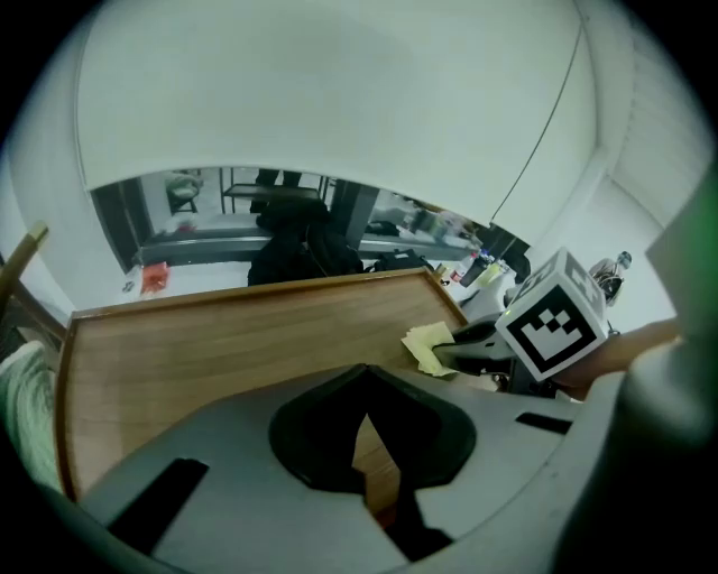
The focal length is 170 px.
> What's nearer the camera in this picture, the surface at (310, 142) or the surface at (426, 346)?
the surface at (426, 346)
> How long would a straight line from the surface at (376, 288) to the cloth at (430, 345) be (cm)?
12 cm
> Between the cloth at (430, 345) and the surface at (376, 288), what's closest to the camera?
the cloth at (430, 345)
